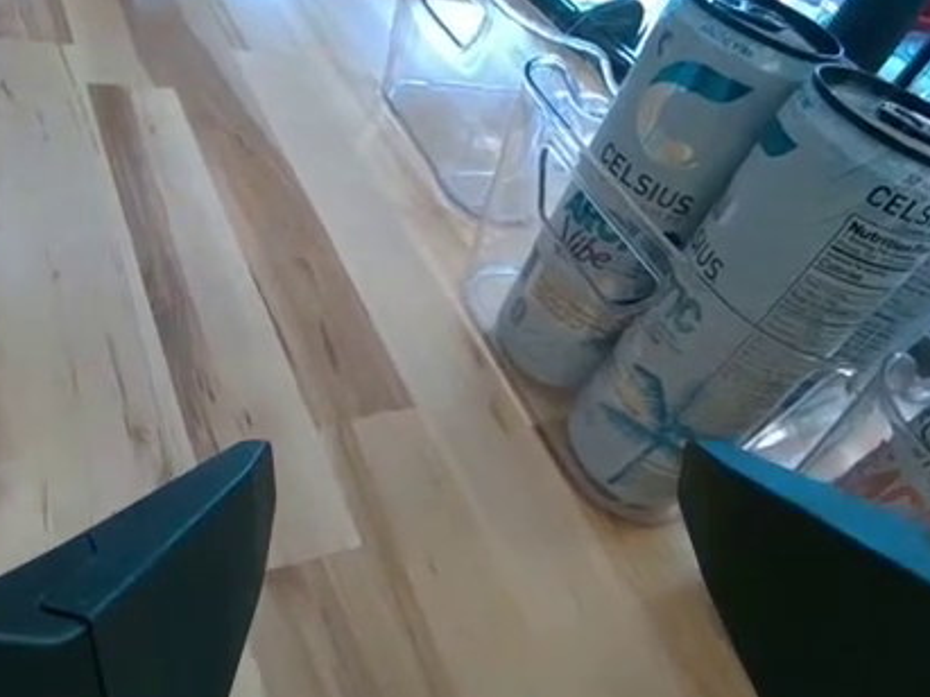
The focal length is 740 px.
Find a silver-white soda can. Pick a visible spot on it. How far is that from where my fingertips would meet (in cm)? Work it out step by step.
Where the fingertips would meet: at (490, 467), depth ≈ 10.9 cm
Silver-white soda can: at (865, 175), depth ≈ 18.5 cm
Forward = object depth - fingertip depth = 18.5 - 10.9 = 7.6 cm
Right of the fingertips ≈ 10.2 cm
Down from the fingertips ≈ -6.1 cm
Distance = √(forward² + right² + down²) = √(7.6² + 10.2² + (-6.1)²) = 14.1 cm
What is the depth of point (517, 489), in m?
0.28
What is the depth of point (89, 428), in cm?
23.8
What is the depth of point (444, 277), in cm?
35.2
